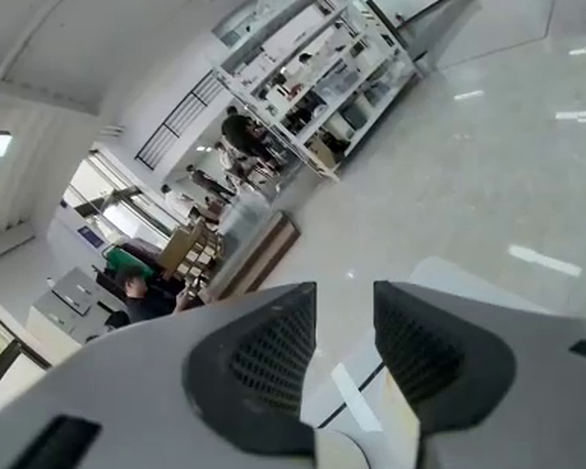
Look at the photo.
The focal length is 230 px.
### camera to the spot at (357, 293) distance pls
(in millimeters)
around 1511 millimeters

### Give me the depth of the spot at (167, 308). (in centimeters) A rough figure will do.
around 205 centimeters

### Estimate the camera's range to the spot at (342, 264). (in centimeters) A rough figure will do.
around 180 centimeters

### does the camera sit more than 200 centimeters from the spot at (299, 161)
yes

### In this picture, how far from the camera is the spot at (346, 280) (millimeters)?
around 1668 millimeters

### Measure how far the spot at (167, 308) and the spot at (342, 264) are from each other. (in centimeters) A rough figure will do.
around 158 centimeters

